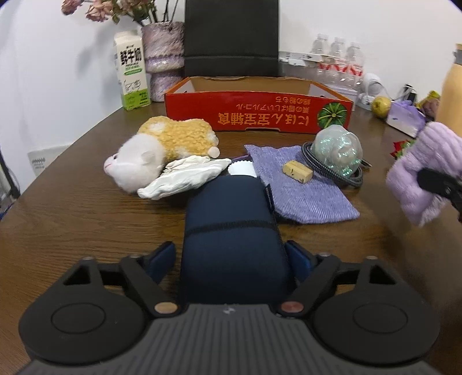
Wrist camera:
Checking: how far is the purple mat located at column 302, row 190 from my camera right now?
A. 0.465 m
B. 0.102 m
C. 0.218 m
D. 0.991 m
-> C. 0.218 m
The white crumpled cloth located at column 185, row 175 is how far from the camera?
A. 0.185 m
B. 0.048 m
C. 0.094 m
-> A. 0.185 m
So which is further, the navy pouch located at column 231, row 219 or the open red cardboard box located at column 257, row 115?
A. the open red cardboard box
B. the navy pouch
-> A. the open red cardboard box
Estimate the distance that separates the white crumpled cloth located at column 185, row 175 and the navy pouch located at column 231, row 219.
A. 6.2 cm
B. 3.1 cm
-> A. 6.2 cm
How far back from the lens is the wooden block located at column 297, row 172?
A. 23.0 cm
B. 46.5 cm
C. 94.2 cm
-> A. 23.0 cm
